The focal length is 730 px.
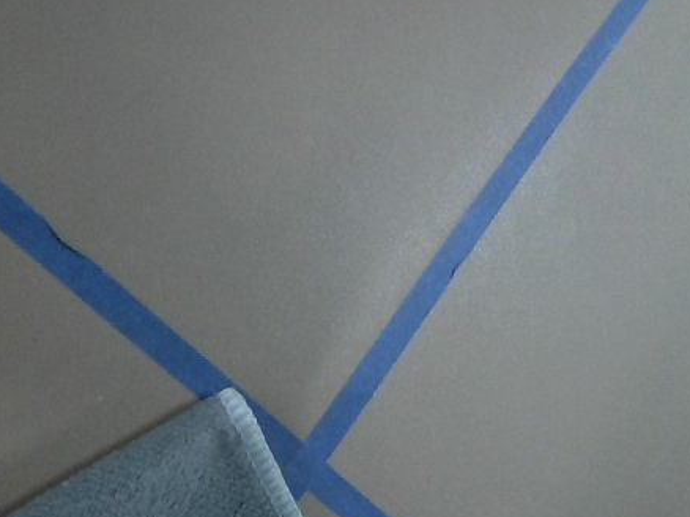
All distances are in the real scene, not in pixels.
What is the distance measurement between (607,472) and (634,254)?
0.085m

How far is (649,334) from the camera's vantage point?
0.944ft

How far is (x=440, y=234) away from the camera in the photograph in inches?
10.05

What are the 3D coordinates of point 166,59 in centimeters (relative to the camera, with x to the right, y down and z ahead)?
(-5.4, -6.0, 22.5)

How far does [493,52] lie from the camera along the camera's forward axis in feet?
0.902

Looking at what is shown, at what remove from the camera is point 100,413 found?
20.4 centimetres

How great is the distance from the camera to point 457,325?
25.4cm

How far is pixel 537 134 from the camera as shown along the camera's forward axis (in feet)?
0.913

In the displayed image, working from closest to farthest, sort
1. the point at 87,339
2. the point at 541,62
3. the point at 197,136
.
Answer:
the point at 87,339, the point at 197,136, the point at 541,62

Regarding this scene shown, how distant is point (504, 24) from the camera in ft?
0.914

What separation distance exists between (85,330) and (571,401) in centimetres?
17.2

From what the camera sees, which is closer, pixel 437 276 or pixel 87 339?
pixel 87 339

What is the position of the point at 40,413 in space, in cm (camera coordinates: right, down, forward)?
(-8.3, 4.2, 19.8)

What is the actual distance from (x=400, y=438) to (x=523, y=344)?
5.9 centimetres

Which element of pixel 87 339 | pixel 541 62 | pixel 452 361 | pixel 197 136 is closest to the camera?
pixel 87 339

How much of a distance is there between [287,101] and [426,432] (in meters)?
0.119

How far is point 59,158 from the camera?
0.209m

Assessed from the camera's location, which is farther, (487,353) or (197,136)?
(487,353)

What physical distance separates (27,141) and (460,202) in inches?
5.56

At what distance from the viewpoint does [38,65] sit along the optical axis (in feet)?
0.690

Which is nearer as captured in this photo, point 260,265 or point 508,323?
point 260,265

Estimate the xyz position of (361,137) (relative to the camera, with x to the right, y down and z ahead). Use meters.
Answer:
(0.006, -0.040, 0.248)

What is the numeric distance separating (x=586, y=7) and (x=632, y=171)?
6.8 cm
